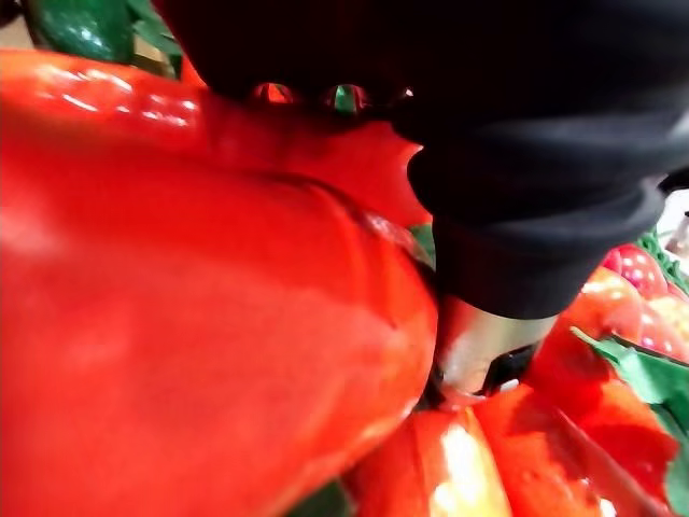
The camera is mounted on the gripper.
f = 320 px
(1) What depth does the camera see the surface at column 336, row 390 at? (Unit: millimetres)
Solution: 65 millimetres
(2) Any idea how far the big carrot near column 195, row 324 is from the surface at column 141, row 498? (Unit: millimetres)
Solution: 26 millimetres
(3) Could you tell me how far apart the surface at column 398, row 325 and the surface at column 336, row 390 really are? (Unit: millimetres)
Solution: 19 millimetres
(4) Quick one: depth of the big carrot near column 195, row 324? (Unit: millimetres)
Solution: 55 millimetres
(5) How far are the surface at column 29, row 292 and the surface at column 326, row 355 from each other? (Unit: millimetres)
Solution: 46 millimetres
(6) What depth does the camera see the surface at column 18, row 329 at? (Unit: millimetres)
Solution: 43 millimetres
